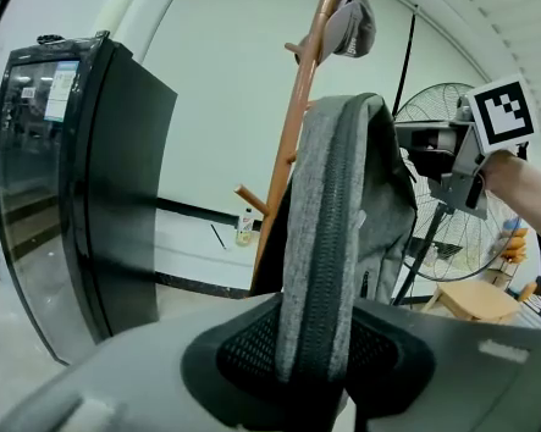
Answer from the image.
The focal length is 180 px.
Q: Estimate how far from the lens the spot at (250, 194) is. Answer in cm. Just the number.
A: 31.3
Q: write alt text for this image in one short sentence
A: a grey backpack in front of a coat stand, with a black glass-fronted cabinet on the left and a large fan on the right.
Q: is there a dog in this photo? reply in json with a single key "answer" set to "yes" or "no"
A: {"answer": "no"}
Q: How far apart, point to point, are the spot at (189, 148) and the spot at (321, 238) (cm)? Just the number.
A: 117.2
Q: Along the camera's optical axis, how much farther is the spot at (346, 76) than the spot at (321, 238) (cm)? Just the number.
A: 84.4
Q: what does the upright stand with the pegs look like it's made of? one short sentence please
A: it looks like it's made of wood.
